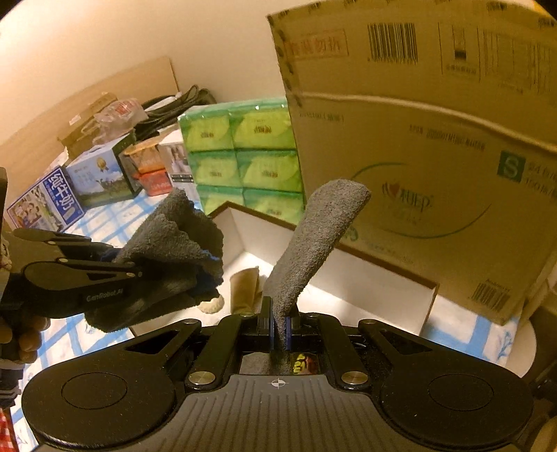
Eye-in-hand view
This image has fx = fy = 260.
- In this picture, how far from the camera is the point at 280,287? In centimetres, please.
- Close to 11.6 centimetres.
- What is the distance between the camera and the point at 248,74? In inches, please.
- About 41.4 inches.
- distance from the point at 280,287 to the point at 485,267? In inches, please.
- Somewhere around 11.7 inches.
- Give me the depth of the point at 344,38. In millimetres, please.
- I'd estimate 220 millimetres.
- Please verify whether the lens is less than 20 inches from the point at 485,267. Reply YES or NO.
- YES
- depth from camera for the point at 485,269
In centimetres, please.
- Looks like 25.6 centimetres.
